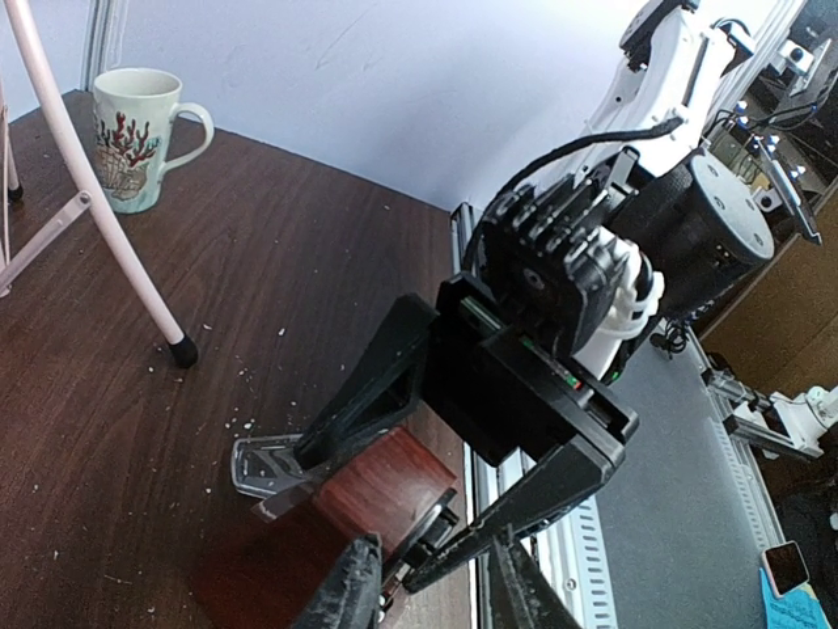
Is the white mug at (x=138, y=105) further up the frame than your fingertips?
yes
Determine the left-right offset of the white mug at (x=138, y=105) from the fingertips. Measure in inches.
10.8 left
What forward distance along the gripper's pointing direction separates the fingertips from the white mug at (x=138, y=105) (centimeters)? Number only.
29.5
